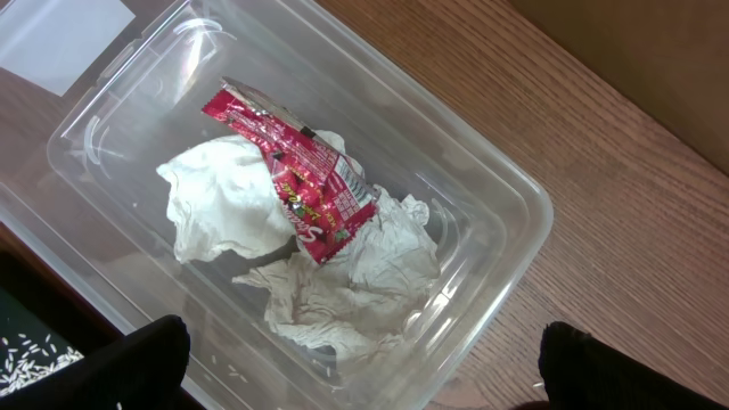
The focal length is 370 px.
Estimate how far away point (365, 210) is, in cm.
23.6
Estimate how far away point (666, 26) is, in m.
0.24
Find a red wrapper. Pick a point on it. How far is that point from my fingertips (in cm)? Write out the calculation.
Where the fingertips would meet: pixel (361, 337), depth ≈ 9.5 cm
Red wrapper: pixel (327, 197), depth ≈ 24.8 cm
Ahead = object depth - fingertip depth = 24.8 - 9.5 = 15.3 cm
Right of the fingertips ≈ -2.5 cm
Down from the fingertips ≈ -4.0 cm
Distance = √(ahead² + right² + down²) = √(15.3² + (-2.5)² + (-4.0)²) = 16.0 cm
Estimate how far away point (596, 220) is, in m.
0.29
